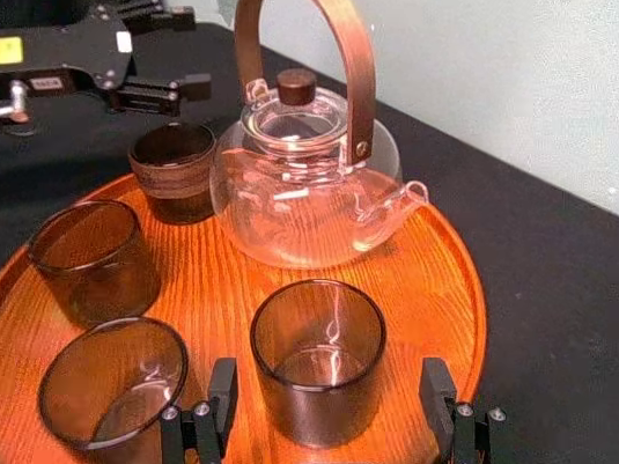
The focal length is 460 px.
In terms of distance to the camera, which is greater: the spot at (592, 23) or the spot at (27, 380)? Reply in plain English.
The spot at (592, 23) is deeper.

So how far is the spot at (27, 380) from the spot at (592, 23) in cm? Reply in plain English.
Approximately 45.0 centimeters.

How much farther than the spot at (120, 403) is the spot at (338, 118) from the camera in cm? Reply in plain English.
The spot at (338, 118) sits 4.6 centimeters further back.

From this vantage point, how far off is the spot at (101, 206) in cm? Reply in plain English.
The depth is 30.5 centimeters.

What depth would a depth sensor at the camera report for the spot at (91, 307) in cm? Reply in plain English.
Depth: 28.0 centimeters.

